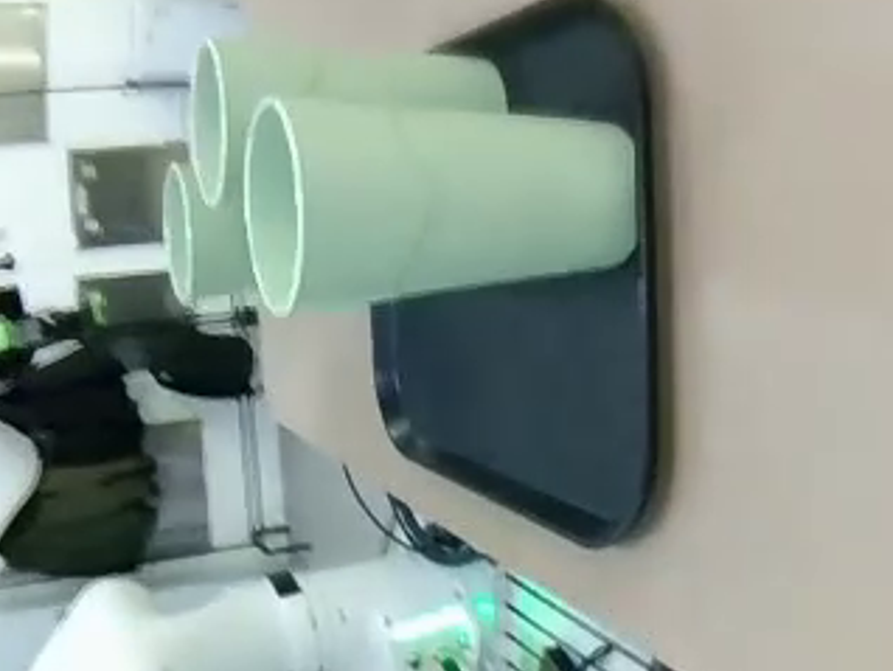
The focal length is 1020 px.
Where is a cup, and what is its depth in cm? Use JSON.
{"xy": [372, 203], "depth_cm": 36.9}
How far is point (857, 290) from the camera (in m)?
0.327
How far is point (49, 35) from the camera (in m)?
3.901
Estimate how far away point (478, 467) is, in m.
0.619
